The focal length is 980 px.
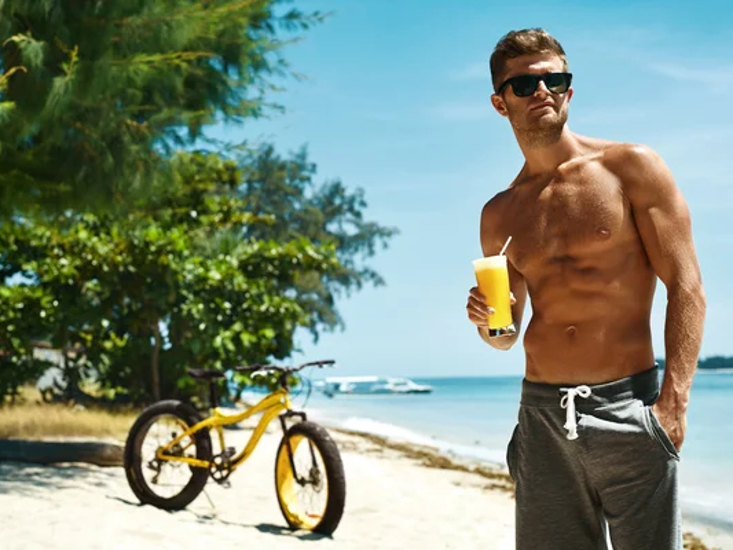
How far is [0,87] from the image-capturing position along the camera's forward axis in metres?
8.78

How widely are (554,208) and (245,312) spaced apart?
1373cm

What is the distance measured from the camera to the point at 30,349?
16.5m

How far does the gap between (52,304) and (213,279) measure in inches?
101

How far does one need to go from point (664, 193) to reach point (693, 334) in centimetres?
42

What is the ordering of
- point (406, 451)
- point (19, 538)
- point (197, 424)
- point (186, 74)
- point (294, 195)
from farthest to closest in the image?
1. point (294, 195)
2. point (406, 451)
3. point (186, 74)
4. point (197, 424)
5. point (19, 538)

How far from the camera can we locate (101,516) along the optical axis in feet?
24.3

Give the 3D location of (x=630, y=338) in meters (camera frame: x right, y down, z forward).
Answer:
(0.79, 0.19, 2.93)

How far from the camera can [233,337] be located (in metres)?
16.4

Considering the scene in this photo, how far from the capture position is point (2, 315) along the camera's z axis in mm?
15896

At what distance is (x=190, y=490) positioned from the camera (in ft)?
27.5

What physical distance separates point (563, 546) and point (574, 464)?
26cm

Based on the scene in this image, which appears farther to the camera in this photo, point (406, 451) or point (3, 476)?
point (406, 451)

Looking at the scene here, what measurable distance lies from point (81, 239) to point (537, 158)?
1357cm

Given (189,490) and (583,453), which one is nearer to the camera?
(583,453)

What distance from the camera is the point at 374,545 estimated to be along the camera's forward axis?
7.46 metres

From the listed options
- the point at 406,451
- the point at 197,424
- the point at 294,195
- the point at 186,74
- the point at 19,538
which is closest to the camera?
the point at 19,538

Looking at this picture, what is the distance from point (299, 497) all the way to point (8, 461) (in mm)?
4294

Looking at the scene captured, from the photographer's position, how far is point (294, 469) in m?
7.76

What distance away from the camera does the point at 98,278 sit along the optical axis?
15710 millimetres

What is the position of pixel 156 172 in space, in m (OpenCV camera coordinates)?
(-2.21, -1.08, 10.34)

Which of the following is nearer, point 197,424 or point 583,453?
point 583,453

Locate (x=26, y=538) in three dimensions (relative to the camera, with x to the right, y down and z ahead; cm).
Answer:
(-225, 175, 653)
